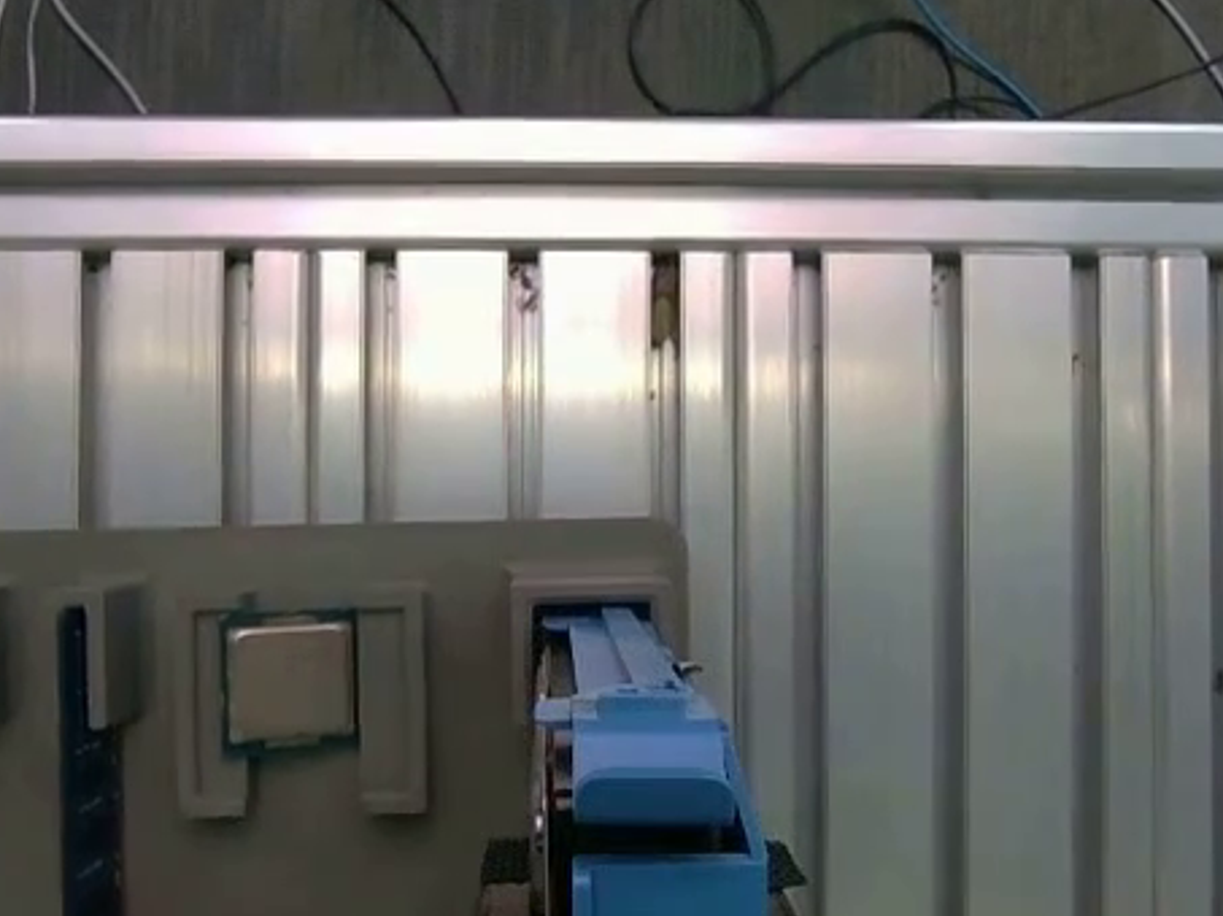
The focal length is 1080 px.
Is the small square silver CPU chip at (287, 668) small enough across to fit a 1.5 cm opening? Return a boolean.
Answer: False
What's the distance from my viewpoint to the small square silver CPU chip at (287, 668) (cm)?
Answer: 28.1 cm
